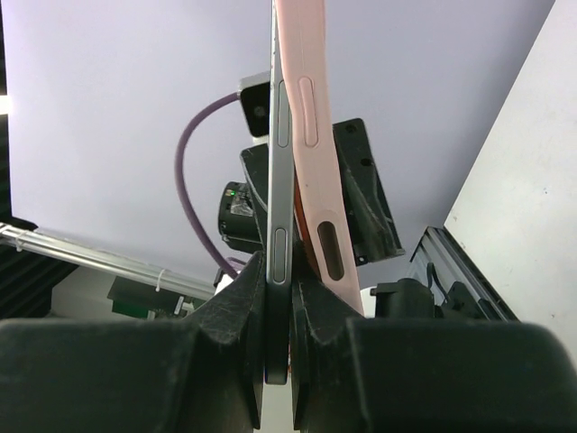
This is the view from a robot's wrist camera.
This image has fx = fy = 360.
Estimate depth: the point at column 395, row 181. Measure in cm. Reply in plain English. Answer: 72.2 cm.
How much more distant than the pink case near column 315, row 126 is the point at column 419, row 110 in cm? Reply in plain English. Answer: Roughly 56.3 cm farther from the camera.
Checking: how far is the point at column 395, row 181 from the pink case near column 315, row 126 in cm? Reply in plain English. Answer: It comes to 65.9 cm.
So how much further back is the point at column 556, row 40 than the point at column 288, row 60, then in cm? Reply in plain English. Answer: I'd say 41.0 cm.
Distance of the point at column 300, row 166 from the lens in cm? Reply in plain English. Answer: The point at column 300, row 166 sits about 10.2 cm away.
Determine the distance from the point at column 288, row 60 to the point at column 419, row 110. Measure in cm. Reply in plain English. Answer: Just about 63.7 cm.
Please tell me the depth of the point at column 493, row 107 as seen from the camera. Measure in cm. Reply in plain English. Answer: Roughly 64.7 cm.
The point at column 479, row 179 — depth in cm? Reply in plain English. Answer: Around 60.8 cm.
